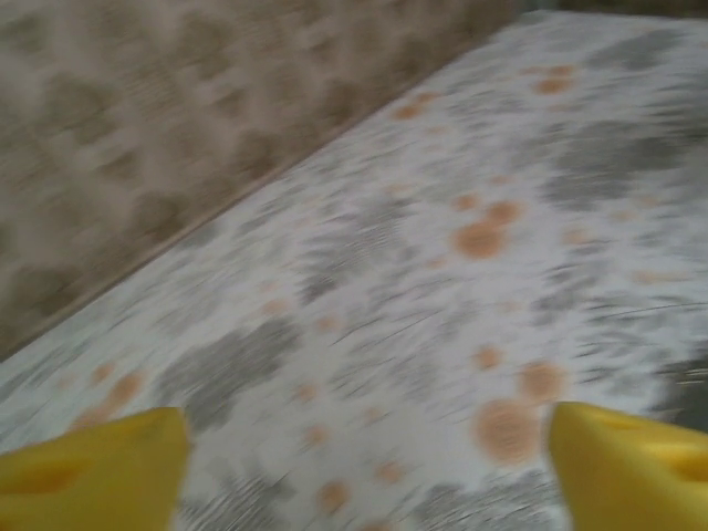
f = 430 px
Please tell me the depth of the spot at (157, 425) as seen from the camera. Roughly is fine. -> About 3 in from the camera.
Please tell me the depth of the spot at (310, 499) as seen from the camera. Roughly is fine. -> About 11 in from the camera.
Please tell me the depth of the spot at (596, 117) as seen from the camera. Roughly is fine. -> About 18 in from the camera.
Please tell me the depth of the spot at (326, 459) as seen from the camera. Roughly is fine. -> About 11 in from the camera.
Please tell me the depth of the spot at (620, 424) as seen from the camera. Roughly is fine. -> About 3 in from the camera.
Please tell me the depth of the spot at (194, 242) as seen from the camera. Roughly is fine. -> About 19 in from the camera.
